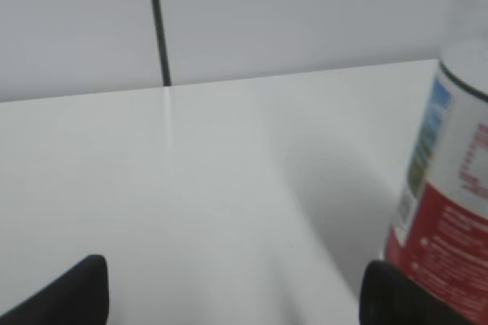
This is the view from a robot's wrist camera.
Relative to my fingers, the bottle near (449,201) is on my right.
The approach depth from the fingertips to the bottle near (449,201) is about 1.5 cm.
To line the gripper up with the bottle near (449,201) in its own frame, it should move 6.6 cm to the right and 2.2 cm up.
